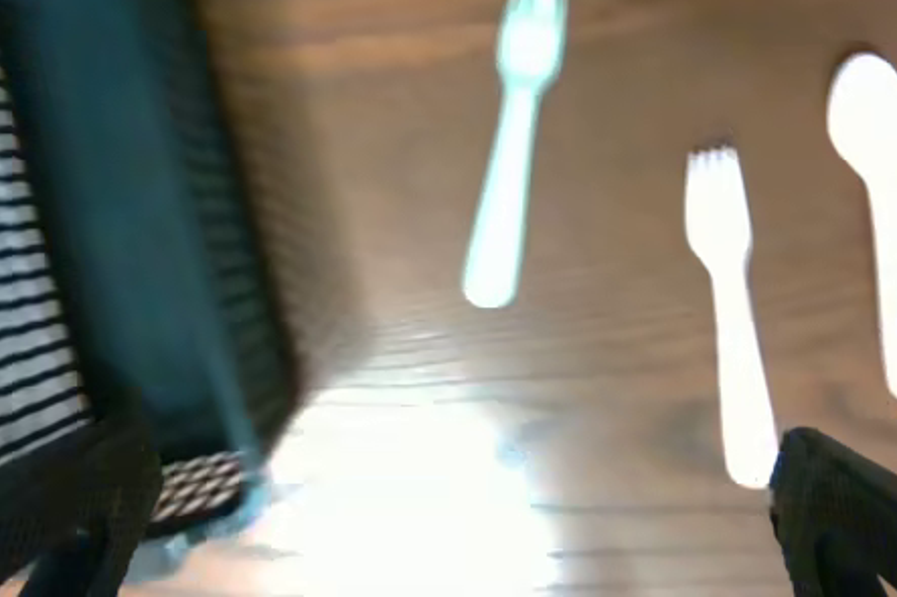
(1) If the picture stays fixed, which way must the frame move to put the black basket near (23, 37) in the centre, right or left?
1) right
2) left
Solution: 2
(2) If the robot turns its camera a little to the left, does the black basket near (23, 37) move toward the middle of the view?
1) no
2) yes
Solution: 2
